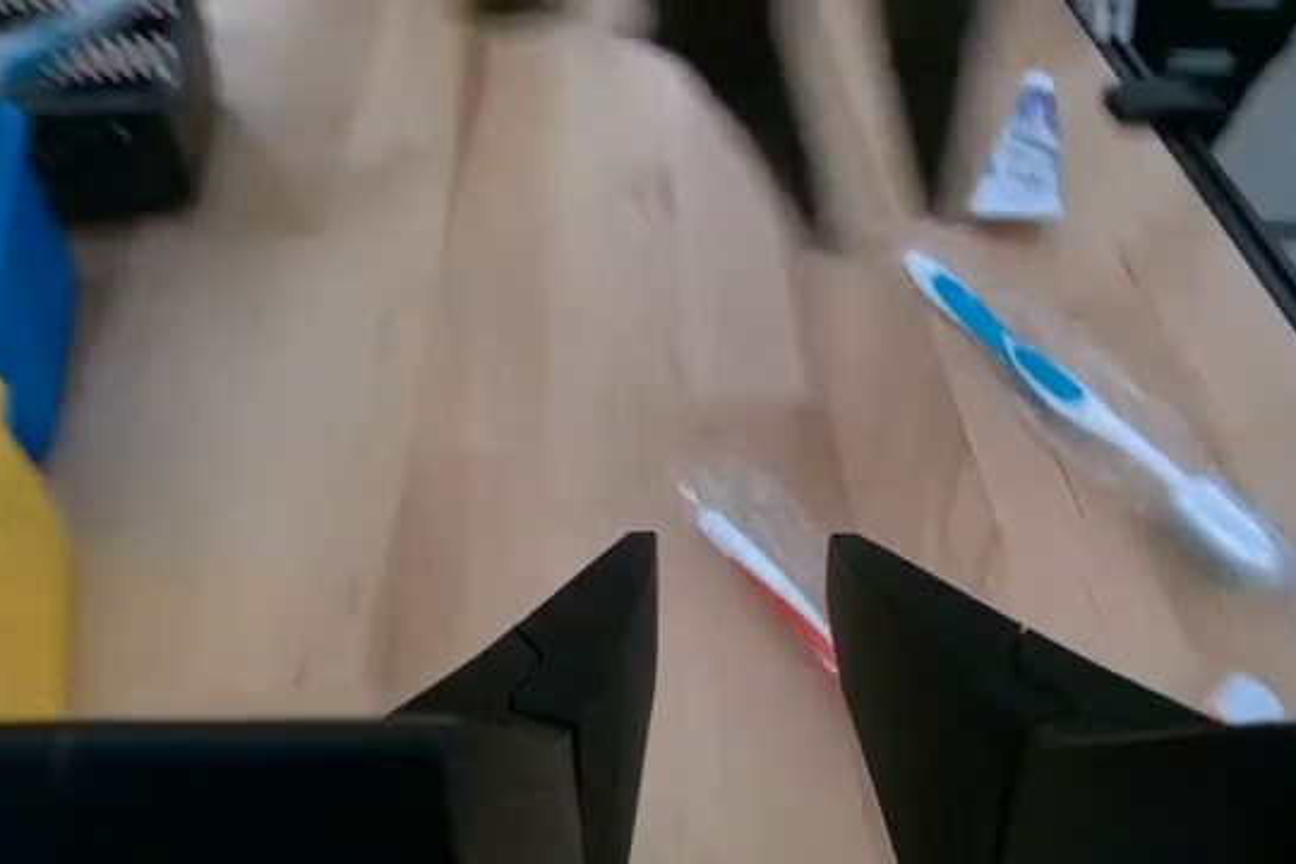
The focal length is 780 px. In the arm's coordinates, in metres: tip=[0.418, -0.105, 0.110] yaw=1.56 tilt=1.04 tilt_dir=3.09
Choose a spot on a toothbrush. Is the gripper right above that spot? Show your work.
Toothbrush: pixel (1215, 519)
Where the gripper would land: (688, 795)
Error right in the image ≈ 0.158 m
Error up in the image ≈ 0.075 m
Image right, in the arm's axes = (cos(yaw), sin(yaw)) = (cos(1.56), sin(1.56)) = (0.011, 1.000)
Image up, in the arm's axes = (-sin(yaw), cos(yaw)) = (-1.000, 0.011)
Move = error right * image right + error up * image up = 0.158 * (0.011, 1.000) + 0.075 * (-1.000, 0.011) = (-0.073, 0.159) m
Goal = tip + move = (0.418, -0.105) + (-0.073, 0.159) = (0.345, 0.054) m
Distance to move = sqrt((-0.073)^2 + 0.159^2) = 0.175 m
Lined up (within 0.02 m)? 0.175 >= 0.02, so no
